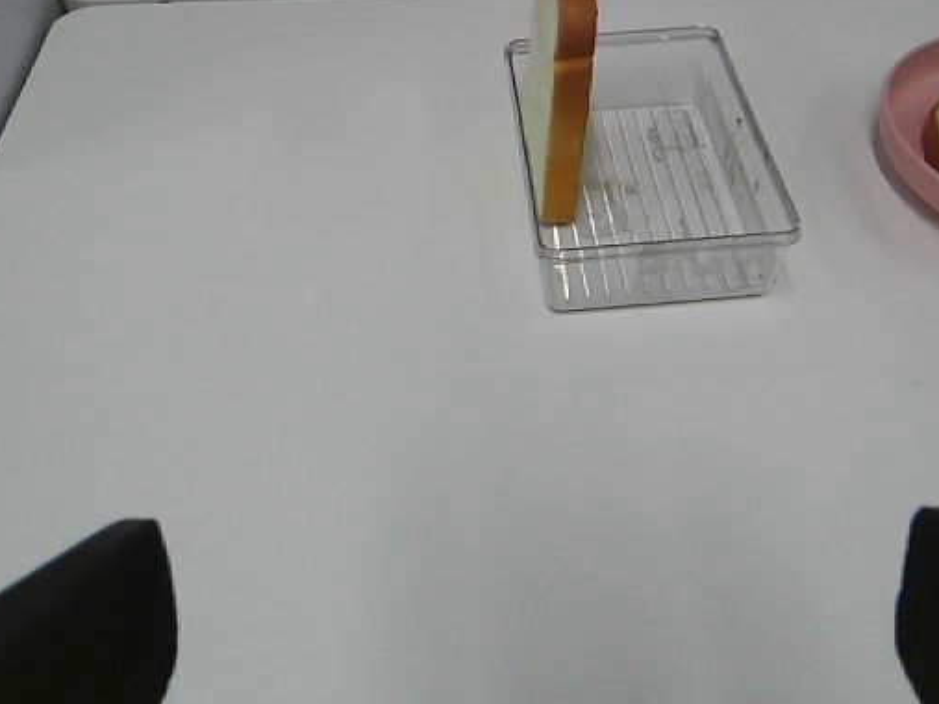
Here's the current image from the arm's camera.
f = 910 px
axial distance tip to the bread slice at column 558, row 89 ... 373 mm
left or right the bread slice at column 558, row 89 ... right
